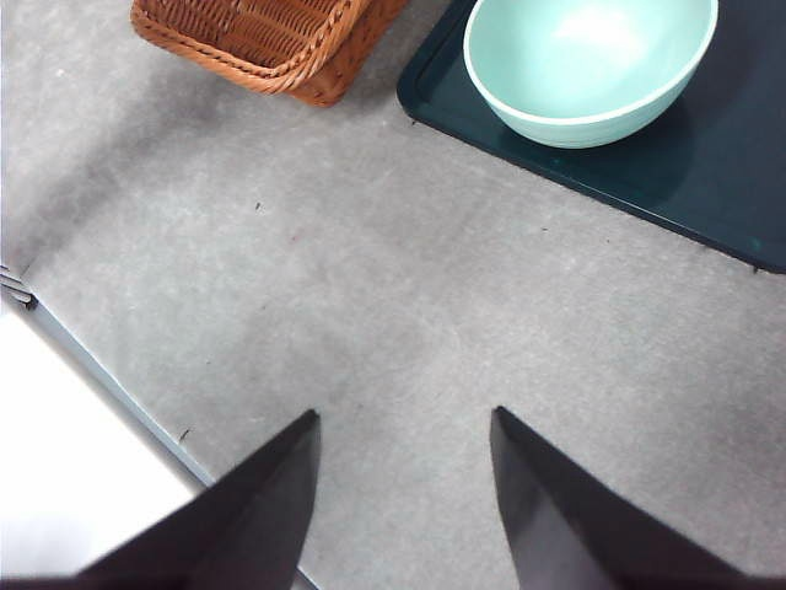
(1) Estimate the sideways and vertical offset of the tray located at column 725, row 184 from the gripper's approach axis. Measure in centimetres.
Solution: Go 16.3 cm to the right and 2.1 cm up.
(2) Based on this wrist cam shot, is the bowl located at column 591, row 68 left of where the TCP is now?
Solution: No.
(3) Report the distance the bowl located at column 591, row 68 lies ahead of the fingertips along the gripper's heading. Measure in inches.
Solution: 9.8 in in the pointing direction.
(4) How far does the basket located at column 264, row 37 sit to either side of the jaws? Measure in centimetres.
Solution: Estimate: 10.6 cm to the left.
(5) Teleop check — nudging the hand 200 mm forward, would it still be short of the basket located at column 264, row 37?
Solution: Yes.
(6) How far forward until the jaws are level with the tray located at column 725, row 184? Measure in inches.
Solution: 7.0 in along the approach axis.
